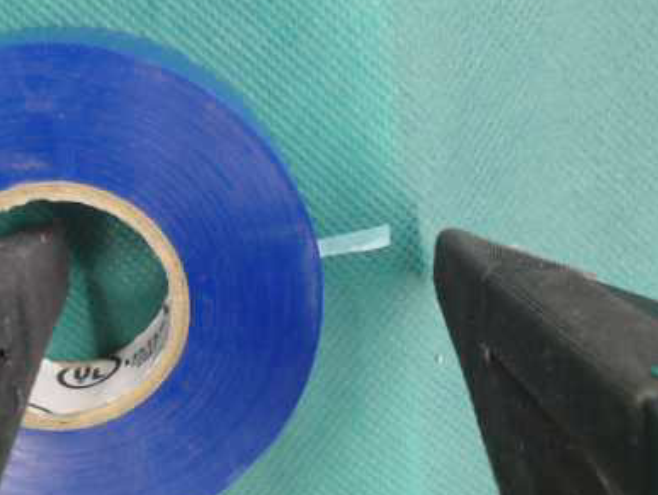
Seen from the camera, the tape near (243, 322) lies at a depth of 152 mm.
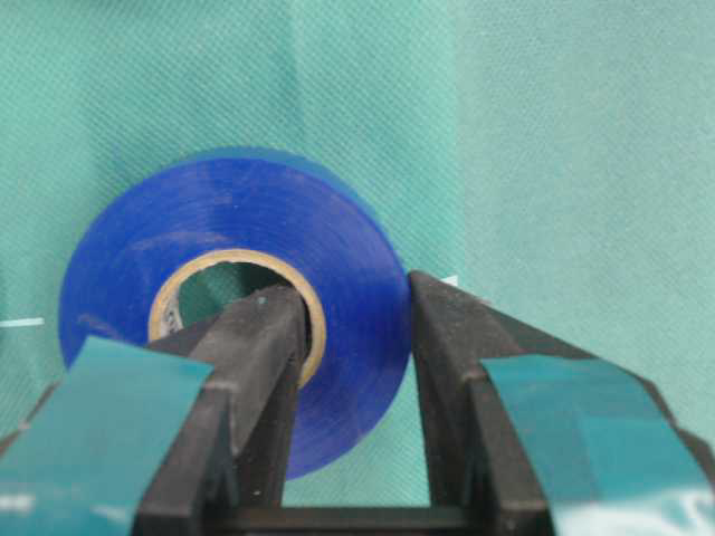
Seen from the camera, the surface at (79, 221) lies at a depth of 167 mm.
